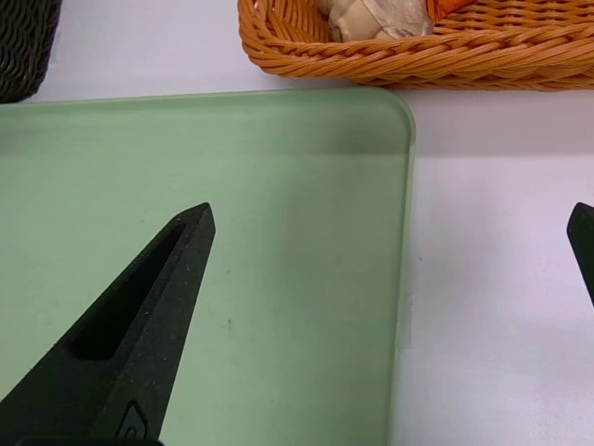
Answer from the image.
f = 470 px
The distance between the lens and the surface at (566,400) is 22.5 centimetres.
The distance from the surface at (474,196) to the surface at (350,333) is 11.2 centimetres.
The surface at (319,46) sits 23.0 centimetres from the camera.
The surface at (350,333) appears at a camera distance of 27.2 centimetres.
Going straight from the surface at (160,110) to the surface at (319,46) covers 18.4 centimetres.
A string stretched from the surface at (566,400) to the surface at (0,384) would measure 36.3 centimetres.
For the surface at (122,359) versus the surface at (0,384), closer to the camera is the surface at (122,359).
